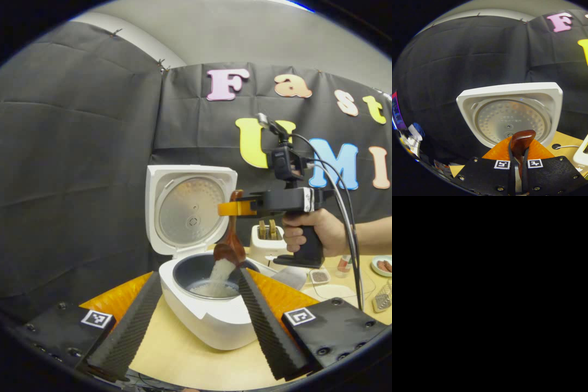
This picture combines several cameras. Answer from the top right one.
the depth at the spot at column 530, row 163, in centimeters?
5.4 centimetres
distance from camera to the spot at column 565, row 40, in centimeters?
31.3 centimetres
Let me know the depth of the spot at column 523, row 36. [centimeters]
61.9 centimetres
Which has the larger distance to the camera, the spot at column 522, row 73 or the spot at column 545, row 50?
the spot at column 522, row 73
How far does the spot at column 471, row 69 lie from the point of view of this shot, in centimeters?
60.4 centimetres
